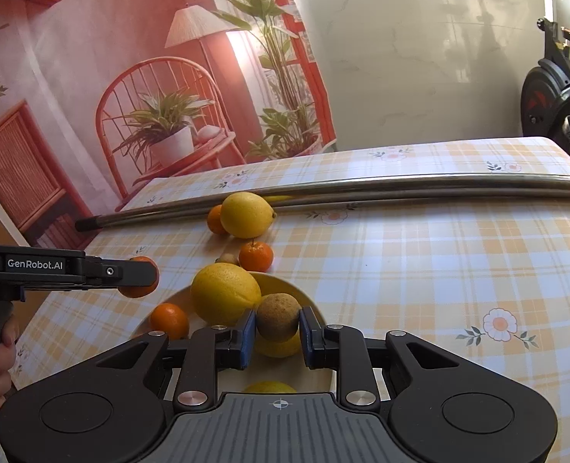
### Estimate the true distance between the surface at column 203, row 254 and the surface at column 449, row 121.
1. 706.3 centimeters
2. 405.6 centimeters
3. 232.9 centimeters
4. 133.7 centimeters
4.

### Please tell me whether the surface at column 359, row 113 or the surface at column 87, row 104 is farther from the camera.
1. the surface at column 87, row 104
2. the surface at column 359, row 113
2.

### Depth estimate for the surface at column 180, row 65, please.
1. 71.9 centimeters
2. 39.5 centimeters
1.

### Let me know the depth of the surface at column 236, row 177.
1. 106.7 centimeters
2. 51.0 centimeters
2.

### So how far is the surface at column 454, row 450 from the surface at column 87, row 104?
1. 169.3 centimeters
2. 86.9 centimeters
2.

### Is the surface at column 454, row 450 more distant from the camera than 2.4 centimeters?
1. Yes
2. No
1.

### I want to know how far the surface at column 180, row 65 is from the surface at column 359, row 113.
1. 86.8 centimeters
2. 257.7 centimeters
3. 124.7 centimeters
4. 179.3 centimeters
1.

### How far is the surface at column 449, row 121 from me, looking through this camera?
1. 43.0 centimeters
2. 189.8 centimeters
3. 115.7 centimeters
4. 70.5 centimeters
3.

